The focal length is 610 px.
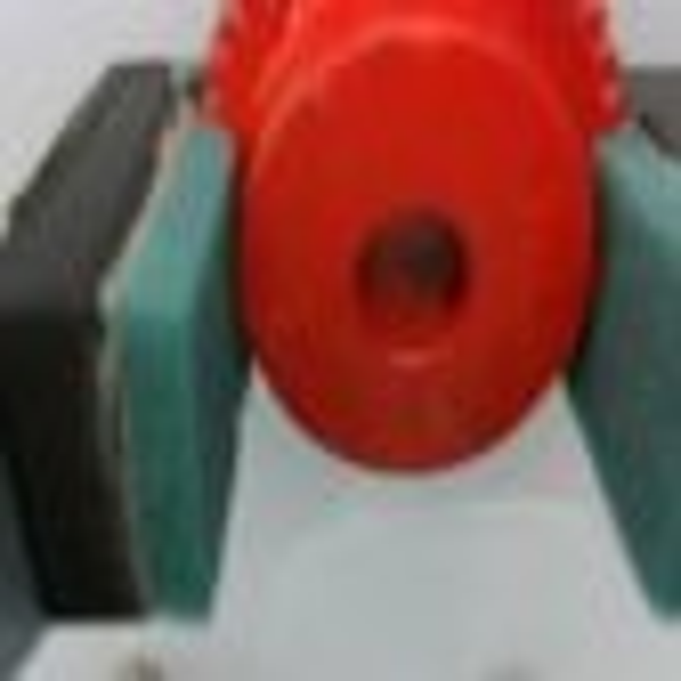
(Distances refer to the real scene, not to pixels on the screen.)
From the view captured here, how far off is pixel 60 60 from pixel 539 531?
0.30 meters

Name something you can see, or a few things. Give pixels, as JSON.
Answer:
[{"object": "red gear", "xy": [409, 271]}]

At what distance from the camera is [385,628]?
30.3 cm

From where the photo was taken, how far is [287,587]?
0.29 meters

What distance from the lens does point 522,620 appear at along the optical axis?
311 millimetres

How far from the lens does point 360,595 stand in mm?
293

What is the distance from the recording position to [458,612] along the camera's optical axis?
30.3 centimetres

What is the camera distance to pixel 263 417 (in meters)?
0.25

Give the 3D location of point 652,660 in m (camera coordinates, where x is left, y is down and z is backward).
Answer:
(-0.188, 0.195, -0.327)

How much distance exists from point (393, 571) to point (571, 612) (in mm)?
110

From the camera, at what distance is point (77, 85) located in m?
0.22

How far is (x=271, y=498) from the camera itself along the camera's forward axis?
266 mm

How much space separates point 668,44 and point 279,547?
0.921 ft

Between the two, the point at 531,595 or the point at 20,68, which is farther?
the point at 531,595

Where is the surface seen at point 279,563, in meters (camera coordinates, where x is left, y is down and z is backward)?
(0.031, 0.107, -0.283)

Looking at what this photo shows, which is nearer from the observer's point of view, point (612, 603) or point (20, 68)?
point (20, 68)

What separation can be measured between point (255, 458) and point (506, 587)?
0.15 meters
